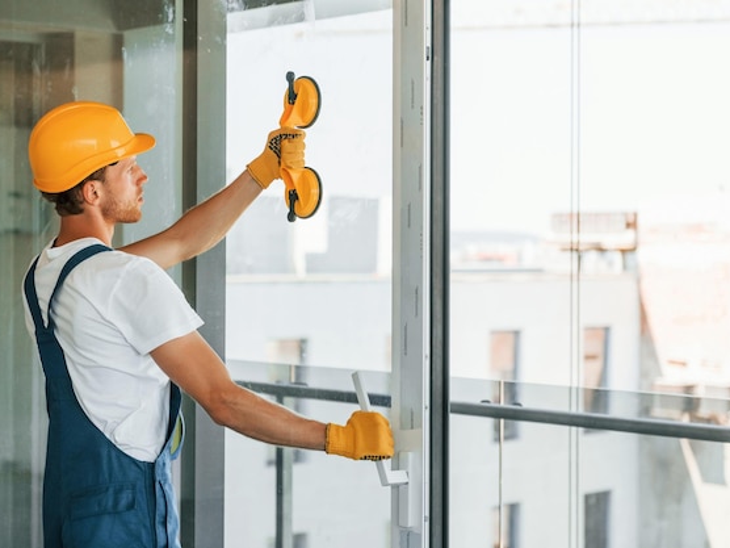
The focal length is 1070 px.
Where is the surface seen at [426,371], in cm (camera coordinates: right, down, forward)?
(11, 18, 197)

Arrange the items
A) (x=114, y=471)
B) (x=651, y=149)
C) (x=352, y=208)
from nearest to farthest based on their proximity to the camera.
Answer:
1. (x=114, y=471)
2. (x=352, y=208)
3. (x=651, y=149)

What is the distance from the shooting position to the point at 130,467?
5.98ft

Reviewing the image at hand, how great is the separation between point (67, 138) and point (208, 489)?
0.83m

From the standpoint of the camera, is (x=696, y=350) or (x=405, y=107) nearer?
(x=405, y=107)

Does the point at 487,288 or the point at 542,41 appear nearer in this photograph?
the point at 542,41

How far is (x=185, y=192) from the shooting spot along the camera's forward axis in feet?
7.57

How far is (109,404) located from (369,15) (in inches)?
35.6

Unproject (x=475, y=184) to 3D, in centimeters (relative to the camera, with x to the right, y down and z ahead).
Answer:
(68, -55, 664)

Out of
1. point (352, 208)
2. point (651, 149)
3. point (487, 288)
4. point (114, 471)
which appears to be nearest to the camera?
point (114, 471)

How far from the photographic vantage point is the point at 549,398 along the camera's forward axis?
5547 millimetres

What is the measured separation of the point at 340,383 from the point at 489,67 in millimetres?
4453

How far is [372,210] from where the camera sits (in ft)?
7.06

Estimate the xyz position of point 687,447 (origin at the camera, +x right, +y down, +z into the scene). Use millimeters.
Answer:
(1612, 867, 5394)

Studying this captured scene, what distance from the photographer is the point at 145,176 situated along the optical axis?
6.65ft

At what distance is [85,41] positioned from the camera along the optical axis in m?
2.29

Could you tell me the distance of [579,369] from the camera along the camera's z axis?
239 inches

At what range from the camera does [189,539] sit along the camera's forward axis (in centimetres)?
233

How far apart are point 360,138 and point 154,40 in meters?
0.52

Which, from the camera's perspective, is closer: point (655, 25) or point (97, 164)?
point (97, 164)

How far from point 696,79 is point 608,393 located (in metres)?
1.62

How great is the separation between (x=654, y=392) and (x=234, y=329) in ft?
12.0

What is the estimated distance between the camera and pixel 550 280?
6.52 meters
